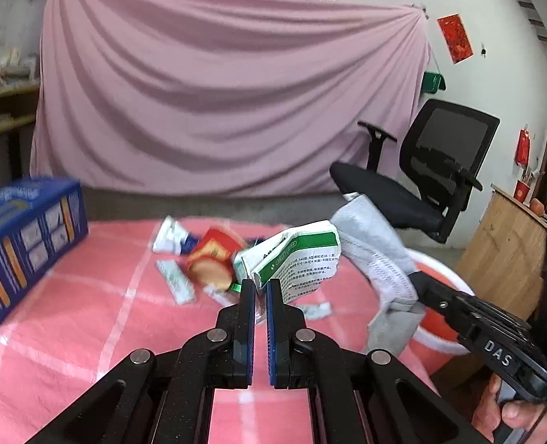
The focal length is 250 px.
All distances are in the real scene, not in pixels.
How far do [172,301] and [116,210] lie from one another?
111.0 cm

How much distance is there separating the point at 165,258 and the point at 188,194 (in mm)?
810

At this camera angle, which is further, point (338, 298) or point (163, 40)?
point (163, 40)

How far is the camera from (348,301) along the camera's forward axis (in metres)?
0.310

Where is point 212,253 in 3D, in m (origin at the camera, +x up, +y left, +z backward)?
(-0.035, 0.069, -0.269)

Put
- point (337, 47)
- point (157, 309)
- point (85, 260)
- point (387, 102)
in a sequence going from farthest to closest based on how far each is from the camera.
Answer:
point (387, 102)
point (337, 47)
point (85, 260)
point (157, 309)

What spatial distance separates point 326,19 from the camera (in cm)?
79.7

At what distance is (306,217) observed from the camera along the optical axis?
1368mm

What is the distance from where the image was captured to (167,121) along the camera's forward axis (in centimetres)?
87.6

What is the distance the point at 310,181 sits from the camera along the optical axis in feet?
3.829

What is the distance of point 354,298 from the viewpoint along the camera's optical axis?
1.053ft

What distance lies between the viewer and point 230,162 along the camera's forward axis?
1.031m

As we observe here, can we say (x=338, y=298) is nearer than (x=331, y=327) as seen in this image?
No

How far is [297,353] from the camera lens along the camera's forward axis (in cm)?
7.3

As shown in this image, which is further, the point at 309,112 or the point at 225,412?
the point at 309,112

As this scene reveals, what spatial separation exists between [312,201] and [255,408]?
4.012 feet

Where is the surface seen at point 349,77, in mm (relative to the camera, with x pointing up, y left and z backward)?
(673, -366, -974)

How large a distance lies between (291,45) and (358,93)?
0.383 metres

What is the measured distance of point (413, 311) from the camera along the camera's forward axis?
0.159 m

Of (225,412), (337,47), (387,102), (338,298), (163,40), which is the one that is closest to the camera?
(225,412)

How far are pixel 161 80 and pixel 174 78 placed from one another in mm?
54

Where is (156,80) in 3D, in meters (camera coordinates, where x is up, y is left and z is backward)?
(0.559, 0.450, -0.772)

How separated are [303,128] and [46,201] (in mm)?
1024
